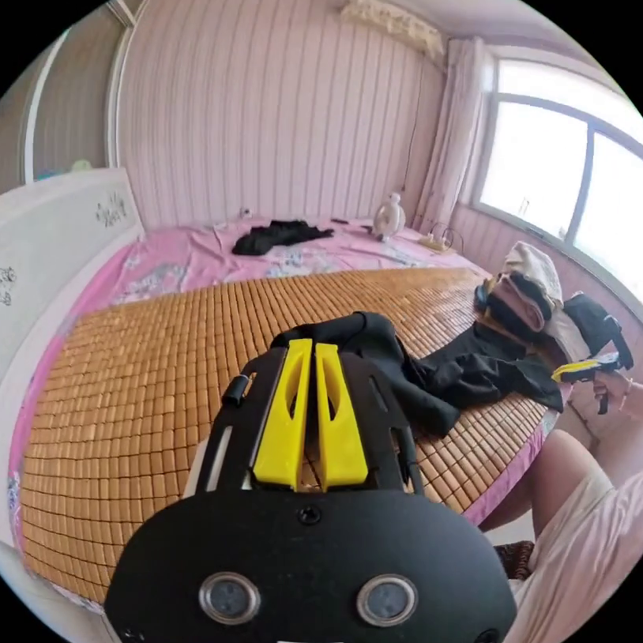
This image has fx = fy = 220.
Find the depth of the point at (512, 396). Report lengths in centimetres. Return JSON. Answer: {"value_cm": 52.6}
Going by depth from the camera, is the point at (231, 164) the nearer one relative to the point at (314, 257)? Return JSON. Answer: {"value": false}
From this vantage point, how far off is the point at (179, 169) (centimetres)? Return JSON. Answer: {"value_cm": 148.3}
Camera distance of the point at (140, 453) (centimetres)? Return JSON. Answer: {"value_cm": 32.4}
